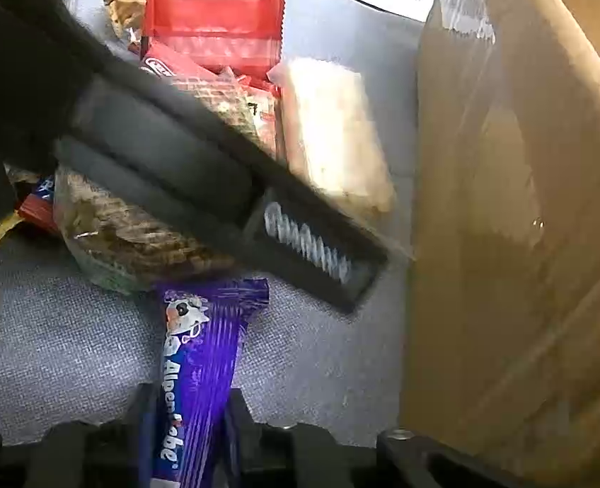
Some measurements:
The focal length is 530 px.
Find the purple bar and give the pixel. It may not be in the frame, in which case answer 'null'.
[196, 404]
